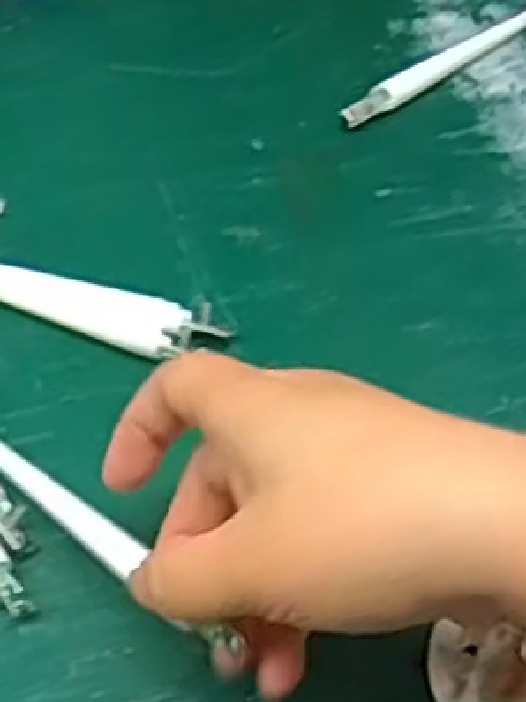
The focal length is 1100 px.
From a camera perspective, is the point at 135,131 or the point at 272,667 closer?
the point at 272,667

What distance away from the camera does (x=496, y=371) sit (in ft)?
1.286

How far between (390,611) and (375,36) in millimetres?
338

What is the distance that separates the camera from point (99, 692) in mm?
324

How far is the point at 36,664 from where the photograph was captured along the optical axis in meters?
0.330

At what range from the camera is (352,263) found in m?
0.429

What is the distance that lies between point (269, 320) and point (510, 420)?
0.097m

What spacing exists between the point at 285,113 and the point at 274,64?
3.3 cm

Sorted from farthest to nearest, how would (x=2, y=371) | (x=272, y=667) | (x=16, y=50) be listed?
(x=16, y=50) > (x=2, y=371) > (x=272, y=667)

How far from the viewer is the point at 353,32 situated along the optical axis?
0.519 m

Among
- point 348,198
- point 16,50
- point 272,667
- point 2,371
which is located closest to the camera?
point 272,667

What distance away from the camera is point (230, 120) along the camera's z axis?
19.07 inches

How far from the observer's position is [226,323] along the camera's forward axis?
0.412 m

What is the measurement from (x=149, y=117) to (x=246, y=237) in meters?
0.085

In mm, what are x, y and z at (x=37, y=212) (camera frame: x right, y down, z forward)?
(-92, -56, 453)

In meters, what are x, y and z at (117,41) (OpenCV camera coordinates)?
(-0.068, -0.143, 0.523)

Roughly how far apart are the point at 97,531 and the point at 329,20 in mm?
299

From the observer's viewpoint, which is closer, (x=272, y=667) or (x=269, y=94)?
(x=272, y=667)

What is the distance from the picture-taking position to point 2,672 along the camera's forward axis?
32.9cm

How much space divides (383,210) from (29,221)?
143 millimetres

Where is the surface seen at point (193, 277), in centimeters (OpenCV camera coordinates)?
(-2.7, -2.8, 42.9)

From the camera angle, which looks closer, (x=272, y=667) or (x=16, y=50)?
(x=272, y=667)

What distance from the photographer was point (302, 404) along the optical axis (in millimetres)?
271
